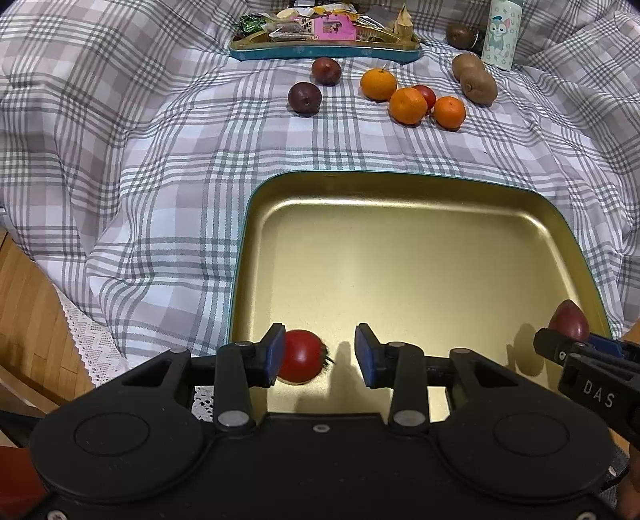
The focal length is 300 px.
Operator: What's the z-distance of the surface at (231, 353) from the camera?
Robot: 93 mm
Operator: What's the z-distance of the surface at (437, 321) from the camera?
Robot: 214 mm
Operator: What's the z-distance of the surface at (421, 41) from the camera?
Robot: 419 mm
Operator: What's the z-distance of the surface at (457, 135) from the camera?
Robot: 291 mm
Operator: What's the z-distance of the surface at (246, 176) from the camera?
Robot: 252 mm
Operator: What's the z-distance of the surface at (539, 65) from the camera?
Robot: 388 mm
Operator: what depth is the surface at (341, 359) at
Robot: 200 mm
